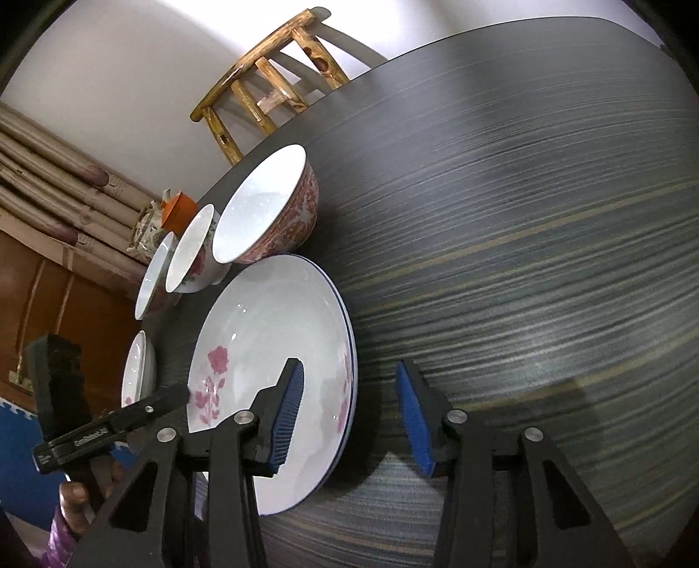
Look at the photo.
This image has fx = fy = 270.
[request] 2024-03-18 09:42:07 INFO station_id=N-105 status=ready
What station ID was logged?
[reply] The logged station ID is N-105.
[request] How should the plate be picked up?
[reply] Gently, by its rim
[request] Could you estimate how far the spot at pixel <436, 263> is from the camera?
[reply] 130mm
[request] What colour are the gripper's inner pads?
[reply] Blue
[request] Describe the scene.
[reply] A black gripper is positioned over a dark, streaked tabletop holding several pieces of floral dishware. A wooden chair stands by a pale wall in the background, and part of a person's hand shows at the lower left.
